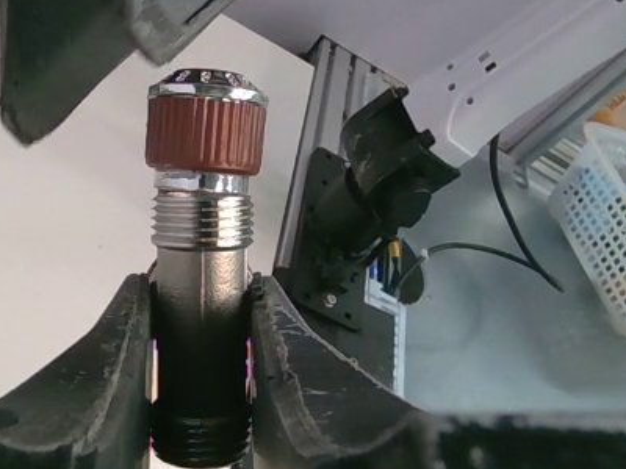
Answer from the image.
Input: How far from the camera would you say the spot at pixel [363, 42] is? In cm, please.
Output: 84.1
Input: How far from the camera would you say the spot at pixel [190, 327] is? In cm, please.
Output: 12.9
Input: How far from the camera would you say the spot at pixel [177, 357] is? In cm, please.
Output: 12.9
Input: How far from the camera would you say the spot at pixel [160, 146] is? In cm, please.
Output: 12.9
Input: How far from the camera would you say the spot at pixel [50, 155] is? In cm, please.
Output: 50.6
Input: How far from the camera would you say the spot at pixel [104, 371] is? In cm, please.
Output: 8.9
